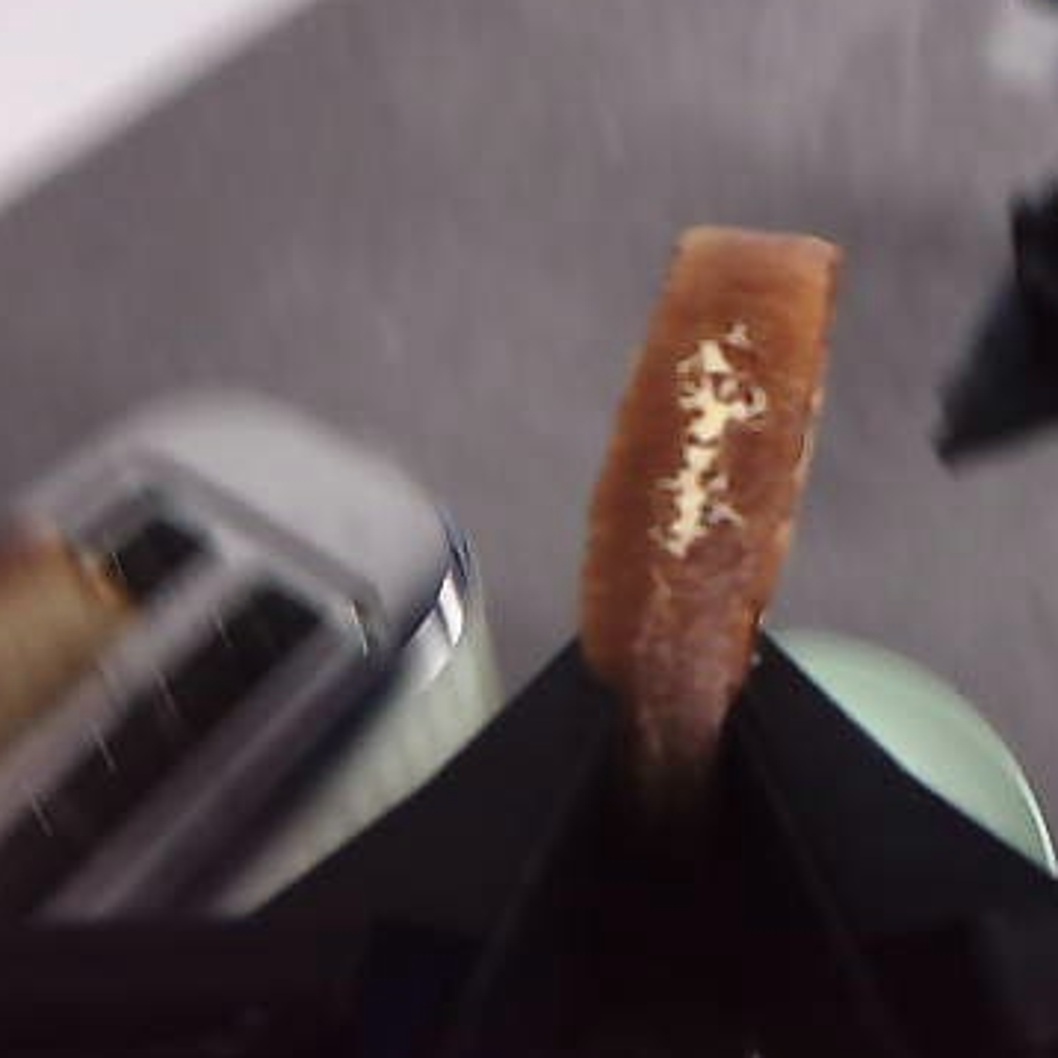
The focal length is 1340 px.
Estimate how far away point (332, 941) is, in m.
0.057
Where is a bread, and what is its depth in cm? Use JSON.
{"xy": [722, 447], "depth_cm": 10.9}
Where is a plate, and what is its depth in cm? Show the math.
Pixel: (956, 755)
Endpoints: (832, 633), (1056, 857)
Size in the image = √((1056 − 832)² + (857 − 633)²) = 317 px
Real size ≈ 13.7 cm
Distance from the camera = focal length × real size ÷ size in the image = 1340 × 13.7 ÷ 317 = 57.9 cm
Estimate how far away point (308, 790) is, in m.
0.400
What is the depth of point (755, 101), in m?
0.875
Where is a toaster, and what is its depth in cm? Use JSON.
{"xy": [146, 628], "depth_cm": 43.3}
